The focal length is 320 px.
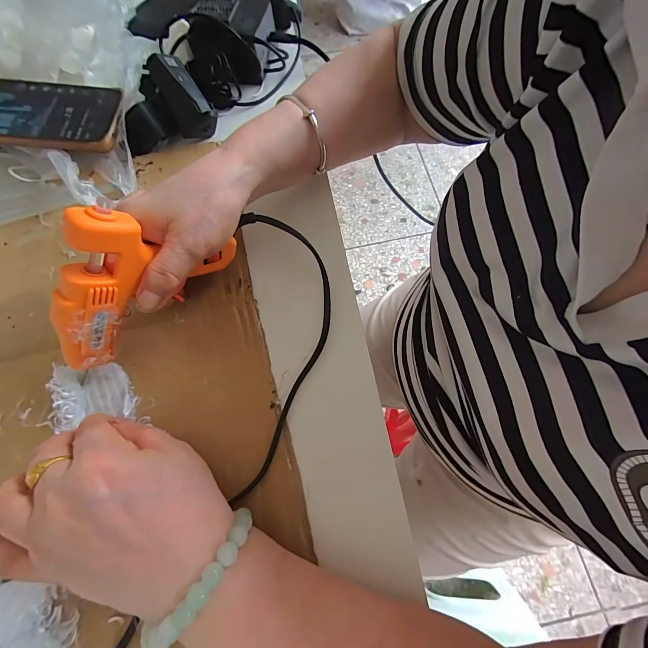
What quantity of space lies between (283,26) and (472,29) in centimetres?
30.1

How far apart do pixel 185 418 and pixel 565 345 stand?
239 millimetres

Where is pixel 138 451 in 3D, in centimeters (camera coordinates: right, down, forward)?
(-10.0, 6.9, 17.6)

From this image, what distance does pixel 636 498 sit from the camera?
139 mm

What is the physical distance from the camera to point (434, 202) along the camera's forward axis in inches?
49.72

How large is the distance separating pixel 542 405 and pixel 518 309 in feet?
0.185

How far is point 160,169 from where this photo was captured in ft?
1.070

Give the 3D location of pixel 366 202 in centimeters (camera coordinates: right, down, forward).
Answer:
(16.5, -47.6, 127.2)

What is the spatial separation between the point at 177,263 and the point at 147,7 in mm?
461

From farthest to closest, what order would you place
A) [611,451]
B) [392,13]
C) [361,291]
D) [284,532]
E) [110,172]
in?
[392,13] → [361,291] → [110,172] → [284,532] → [611,451]

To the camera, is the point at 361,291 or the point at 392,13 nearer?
the point at 361,291

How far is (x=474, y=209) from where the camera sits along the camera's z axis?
0.710 feet

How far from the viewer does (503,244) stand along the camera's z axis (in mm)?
204

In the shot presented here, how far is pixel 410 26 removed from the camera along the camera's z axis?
0.248 meters

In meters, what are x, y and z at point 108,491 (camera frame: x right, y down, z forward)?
(-0.104, 0.081, 0.158)

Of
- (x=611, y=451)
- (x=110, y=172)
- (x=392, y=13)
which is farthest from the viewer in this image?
(x=392, y=13)

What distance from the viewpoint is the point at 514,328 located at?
19.7cm

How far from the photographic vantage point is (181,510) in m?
0.162

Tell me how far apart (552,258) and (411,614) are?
0.683 feet

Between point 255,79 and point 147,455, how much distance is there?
39.5 centimetres

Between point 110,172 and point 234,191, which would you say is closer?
point 234,191

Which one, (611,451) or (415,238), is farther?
(415,238)

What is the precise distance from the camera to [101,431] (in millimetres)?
185
